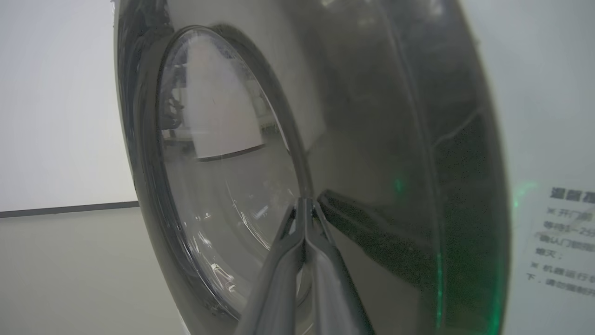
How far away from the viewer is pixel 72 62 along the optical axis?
1.031m

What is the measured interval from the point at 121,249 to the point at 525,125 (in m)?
1.159

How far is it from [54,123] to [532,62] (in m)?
1.564

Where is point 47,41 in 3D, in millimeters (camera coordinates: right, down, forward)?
(-1134, -568, 964)

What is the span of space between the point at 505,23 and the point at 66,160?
1.559 metres

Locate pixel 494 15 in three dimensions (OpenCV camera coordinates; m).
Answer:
(0.073, -0.056, 0.080)

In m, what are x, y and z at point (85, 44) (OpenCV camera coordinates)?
(-1.004, -0.577, 1.032)

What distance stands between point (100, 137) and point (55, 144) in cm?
19.7

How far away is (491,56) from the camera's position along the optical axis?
8.3 cm

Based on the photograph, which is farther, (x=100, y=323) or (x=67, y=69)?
(x=67, y=69)

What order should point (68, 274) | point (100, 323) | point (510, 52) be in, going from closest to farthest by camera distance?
point (510, 52)
point (100, 323)
point (68, 274)

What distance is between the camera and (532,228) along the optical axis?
3.28 inches

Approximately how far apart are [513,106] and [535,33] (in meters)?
0.025

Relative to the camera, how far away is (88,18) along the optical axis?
101.6 cm

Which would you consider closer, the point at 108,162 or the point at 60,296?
the point at 60,296

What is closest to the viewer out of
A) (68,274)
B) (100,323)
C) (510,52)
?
(510,52)

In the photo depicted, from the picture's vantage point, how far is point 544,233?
81 millimetres

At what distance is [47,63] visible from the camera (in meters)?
0.975

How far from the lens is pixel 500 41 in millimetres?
81

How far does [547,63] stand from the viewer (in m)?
0.074

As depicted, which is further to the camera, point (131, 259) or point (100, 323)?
point (131, 259)

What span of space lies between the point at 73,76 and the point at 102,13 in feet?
1.075

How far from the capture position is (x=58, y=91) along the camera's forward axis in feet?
3.345
